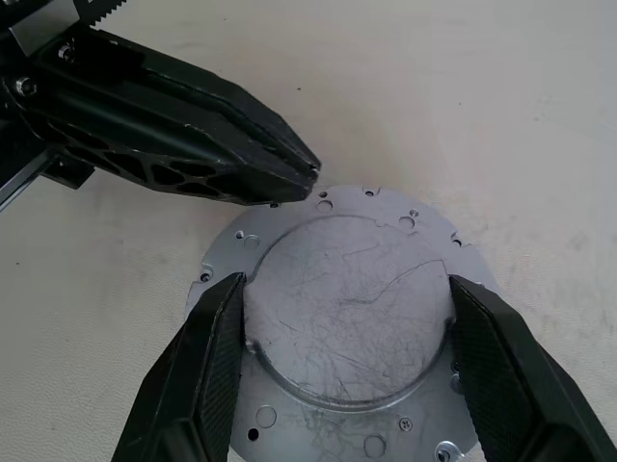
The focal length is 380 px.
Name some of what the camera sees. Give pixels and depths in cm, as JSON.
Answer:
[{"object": "motor housing", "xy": [351, 317], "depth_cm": 9.5}]

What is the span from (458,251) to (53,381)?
5.68 inches

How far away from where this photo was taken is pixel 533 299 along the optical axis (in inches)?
5.89

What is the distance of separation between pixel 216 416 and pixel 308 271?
1.71 inches

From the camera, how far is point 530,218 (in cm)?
17.0

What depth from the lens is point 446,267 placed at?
107 mm

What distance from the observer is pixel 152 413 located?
0.061m

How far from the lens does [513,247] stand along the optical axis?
161 millimetres

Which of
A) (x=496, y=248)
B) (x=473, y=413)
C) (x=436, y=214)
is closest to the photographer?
(x=473, y=413)

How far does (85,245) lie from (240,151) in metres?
0.111

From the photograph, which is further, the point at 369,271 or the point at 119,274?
the point at 119,274

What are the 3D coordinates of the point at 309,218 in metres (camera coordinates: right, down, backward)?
(0.002, -0.003, -0.115)

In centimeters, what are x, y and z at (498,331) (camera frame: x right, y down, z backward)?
(3.9, 2.1, -7.5)

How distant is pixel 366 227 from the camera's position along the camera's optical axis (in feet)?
0.359

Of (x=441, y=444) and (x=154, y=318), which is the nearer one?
(x=441, y=444)

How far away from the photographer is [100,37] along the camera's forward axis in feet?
0.308

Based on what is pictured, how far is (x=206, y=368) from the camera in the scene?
0.068 m

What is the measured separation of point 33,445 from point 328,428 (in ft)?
0.345
